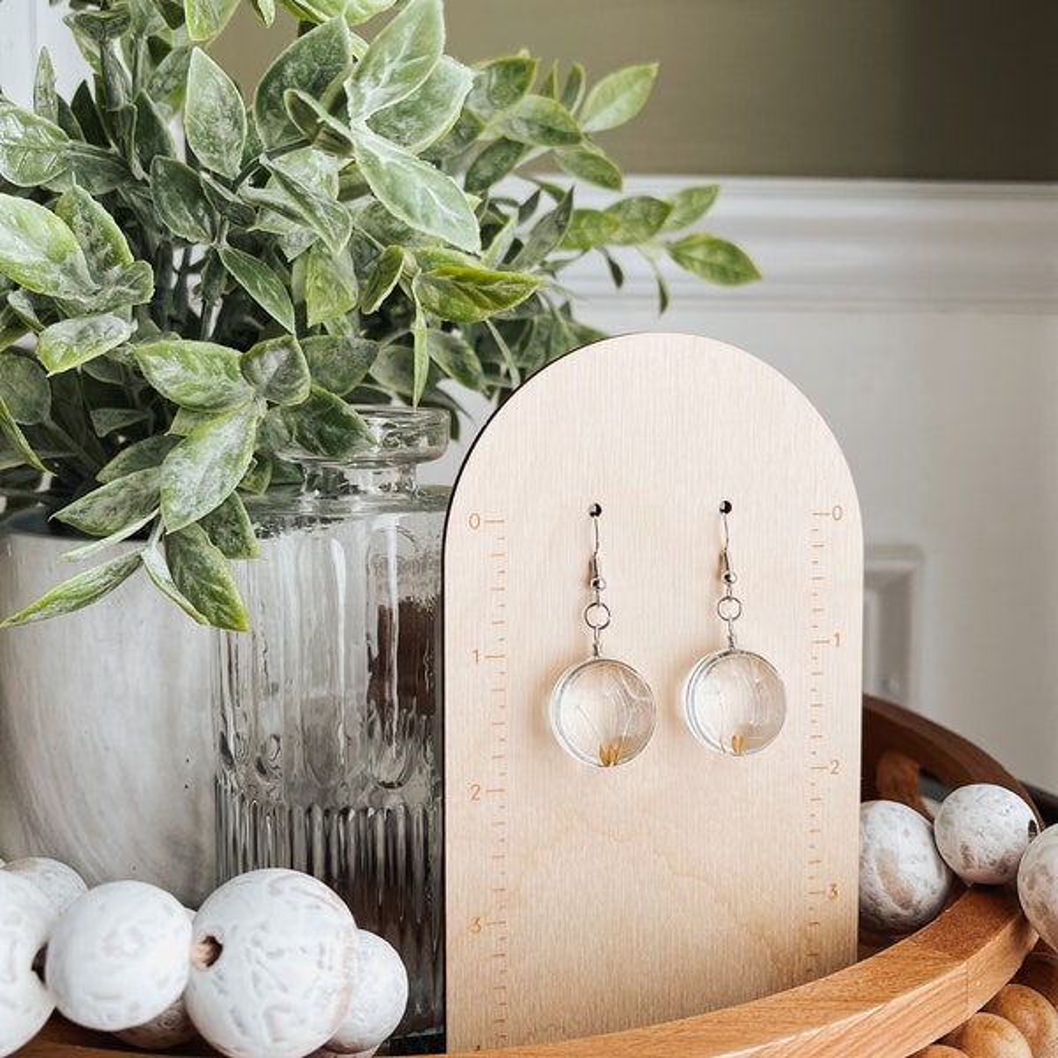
<question>Compared to 0.0086 metres, is the dangle earring at 602,690 wider? Write 1 for yes and 0 for no.</question>
<answer>1</answer>
<question>Before I do anything, I need to know how wide the wooden arch display stand is. (in meters) Roughly is fine.</question>
<answer>Approximately 0.08 metres</answer>
<question>Measure the width of the speckled white bead at 119,956 from the image. (in meters) Roughly is fine.</question>
<answer>Approximately 0.03 metres</answer>
<question>Do you think the clear glass vase at 348,693 or the dangle earring at 602,690 is bigger in real life?</question>
<answer>The clear glass vase</answer>
<question>Need depth of the dangle earring at 602,690 from the camera. (in meters) Roughly is fine.</question>
<answer>Approximately 0.39 metres</answer>
<question>how long is the thing, the wooden arch display stand
(in meters) Roughly is fine.</question>
<answer>Approximately 0.14 metres</answer>
